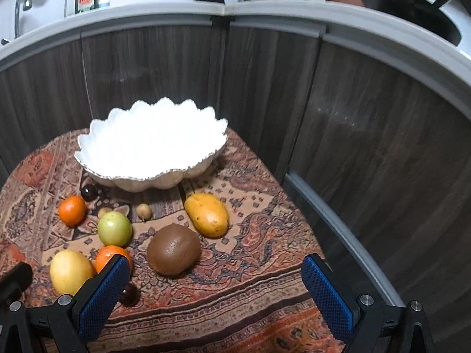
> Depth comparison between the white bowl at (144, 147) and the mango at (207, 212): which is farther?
the white bowl
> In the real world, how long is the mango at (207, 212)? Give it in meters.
0.070 m
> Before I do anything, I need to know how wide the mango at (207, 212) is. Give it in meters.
0.048 m
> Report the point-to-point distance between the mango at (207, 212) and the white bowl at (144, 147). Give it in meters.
0.235 m
